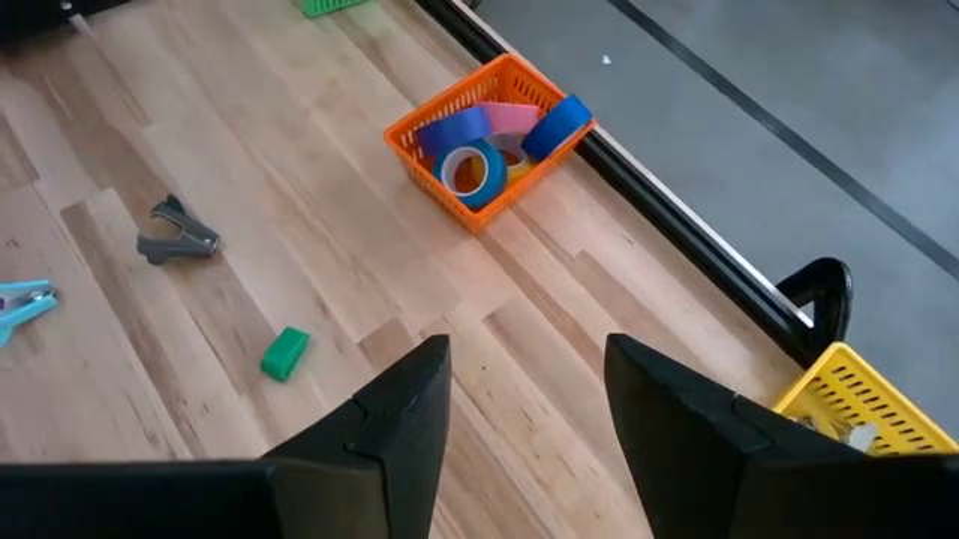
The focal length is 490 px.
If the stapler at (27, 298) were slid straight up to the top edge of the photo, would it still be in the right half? no
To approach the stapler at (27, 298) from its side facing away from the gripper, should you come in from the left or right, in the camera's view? left
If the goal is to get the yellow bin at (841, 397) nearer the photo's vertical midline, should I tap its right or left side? right
